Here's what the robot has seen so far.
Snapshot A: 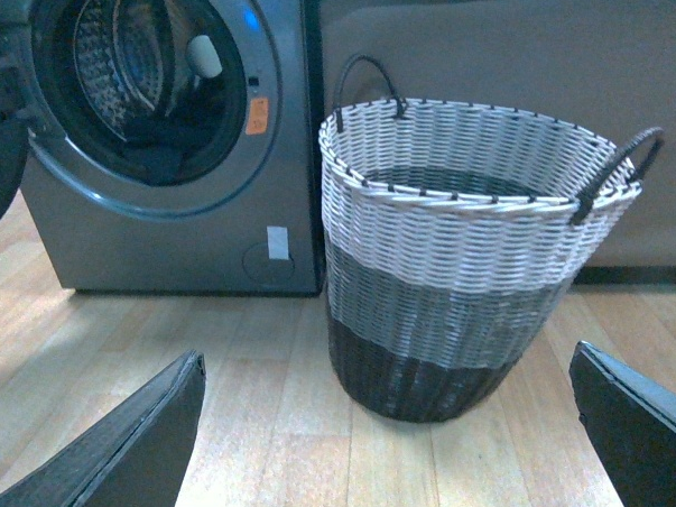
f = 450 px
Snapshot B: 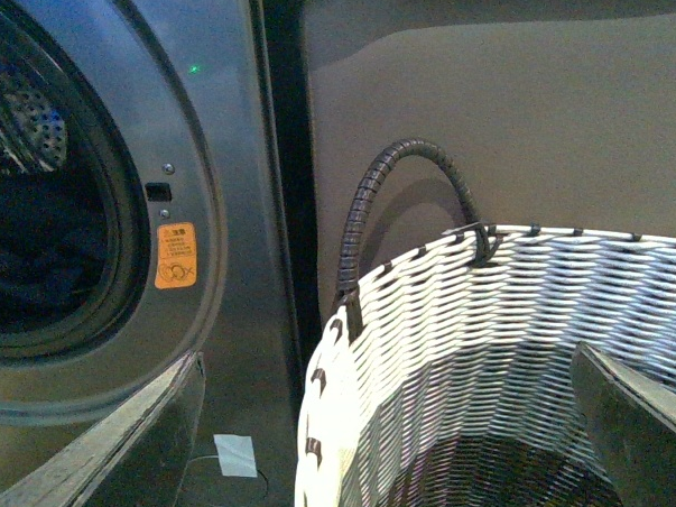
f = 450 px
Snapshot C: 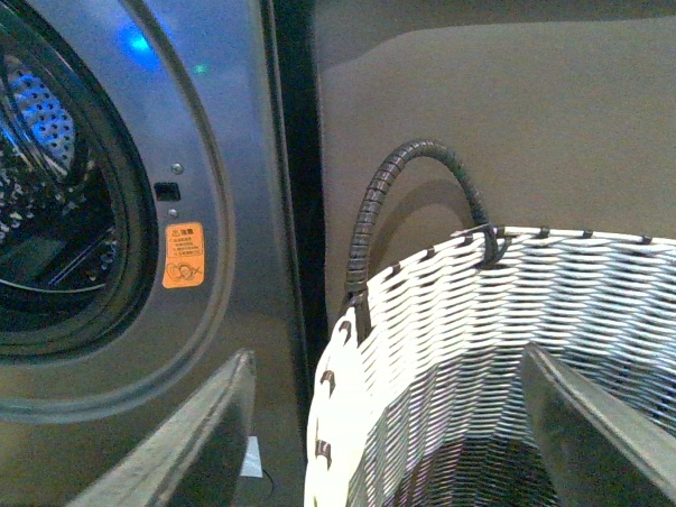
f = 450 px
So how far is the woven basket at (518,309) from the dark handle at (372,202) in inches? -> Straight line: 7.7 inches.
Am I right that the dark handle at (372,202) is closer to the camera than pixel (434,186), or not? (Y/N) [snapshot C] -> Y.
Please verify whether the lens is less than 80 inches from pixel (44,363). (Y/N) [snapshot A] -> Y.
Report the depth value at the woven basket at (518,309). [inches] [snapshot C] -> I'd say 14.9 inches.
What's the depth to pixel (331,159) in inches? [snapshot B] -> I'd estimate 13.5 inches.
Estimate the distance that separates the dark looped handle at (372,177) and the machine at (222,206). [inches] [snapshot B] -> My estimate is 5.3 inches.
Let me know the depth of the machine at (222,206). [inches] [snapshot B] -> Its depth is about 13.5 inches.
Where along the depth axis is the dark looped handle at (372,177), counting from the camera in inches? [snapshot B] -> Approximately 10.3 inches.
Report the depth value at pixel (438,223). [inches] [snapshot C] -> The camera is 14.2 inches from pixel (438,223).
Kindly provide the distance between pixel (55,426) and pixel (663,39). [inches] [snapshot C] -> 25.4 inches
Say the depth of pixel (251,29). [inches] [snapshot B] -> Approximately 11.0 inches.
